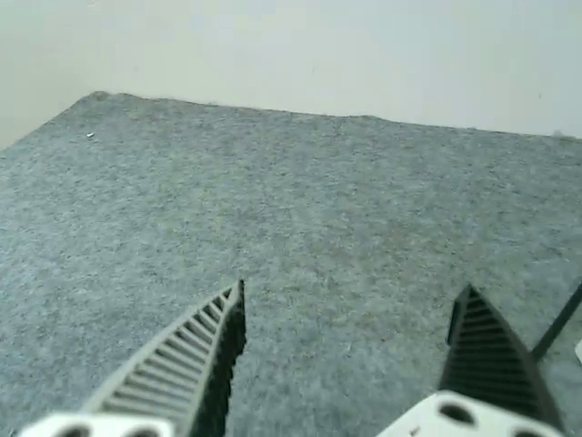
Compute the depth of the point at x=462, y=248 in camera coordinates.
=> 297 mm
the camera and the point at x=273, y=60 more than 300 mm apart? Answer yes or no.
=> Yes
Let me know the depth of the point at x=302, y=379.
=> 227 mm
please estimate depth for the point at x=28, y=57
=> 540 mm
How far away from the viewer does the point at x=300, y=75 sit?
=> 448 mm
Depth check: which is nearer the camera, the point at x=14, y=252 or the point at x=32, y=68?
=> The point at x=14, y=252
